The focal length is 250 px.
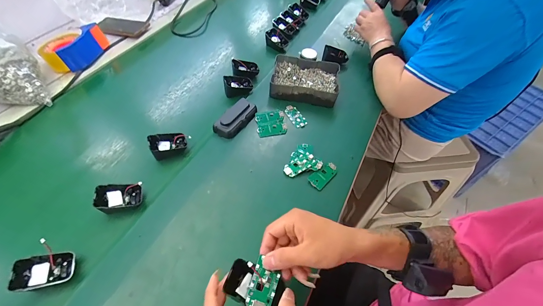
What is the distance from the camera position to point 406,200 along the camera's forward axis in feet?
4.172

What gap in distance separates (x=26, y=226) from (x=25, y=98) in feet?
1.037

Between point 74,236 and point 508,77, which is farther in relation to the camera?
point 74,236

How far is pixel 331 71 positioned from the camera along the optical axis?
65.1 cm

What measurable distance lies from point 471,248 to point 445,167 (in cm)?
59.6

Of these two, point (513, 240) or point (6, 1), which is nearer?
point (513, 240)

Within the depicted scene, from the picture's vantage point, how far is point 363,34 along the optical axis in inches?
28.15

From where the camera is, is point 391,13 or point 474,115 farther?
point 391,13

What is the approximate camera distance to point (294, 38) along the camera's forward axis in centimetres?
81.5

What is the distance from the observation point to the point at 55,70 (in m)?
0.662

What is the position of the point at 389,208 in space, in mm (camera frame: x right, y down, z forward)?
(490, 230, 1052)

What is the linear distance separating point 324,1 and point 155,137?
32.97 inches

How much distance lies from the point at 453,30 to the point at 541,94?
1.199 metres

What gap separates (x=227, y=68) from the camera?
0.656 m

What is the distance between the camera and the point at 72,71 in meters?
0.668

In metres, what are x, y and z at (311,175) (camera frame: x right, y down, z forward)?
(0.078, 0.043, 0.489)

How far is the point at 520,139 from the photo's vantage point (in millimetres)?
1049

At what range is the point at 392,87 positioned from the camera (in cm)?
60.1

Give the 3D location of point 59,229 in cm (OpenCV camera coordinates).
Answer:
(-56.9, 20.6, 68.2)

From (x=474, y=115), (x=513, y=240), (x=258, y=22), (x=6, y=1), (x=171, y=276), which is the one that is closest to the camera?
(x=513, y=240)

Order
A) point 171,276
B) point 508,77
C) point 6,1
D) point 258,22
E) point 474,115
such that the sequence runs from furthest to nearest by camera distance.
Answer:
1. point 6,1
2. point 258,22
3. point 474,115
4. point 508,77
5. point 171,276

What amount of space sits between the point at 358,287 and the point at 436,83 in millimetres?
456

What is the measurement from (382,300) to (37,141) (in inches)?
34.32
